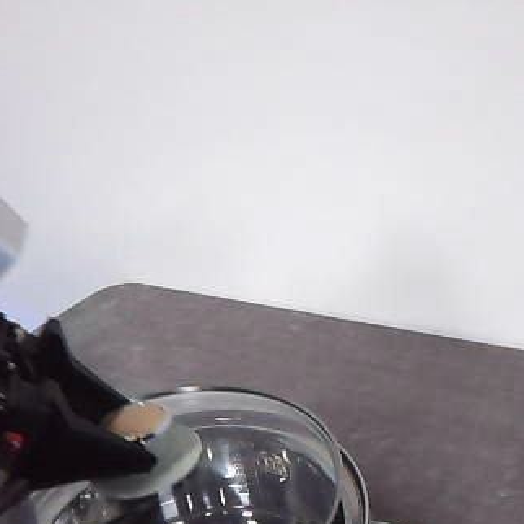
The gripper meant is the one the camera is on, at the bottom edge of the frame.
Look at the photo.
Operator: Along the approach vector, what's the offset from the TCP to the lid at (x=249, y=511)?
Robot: approx. 35.8 cm
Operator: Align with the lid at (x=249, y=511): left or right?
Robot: left
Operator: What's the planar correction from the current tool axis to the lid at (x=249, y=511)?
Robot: 3.1 cm to the left, 23.4 cm down
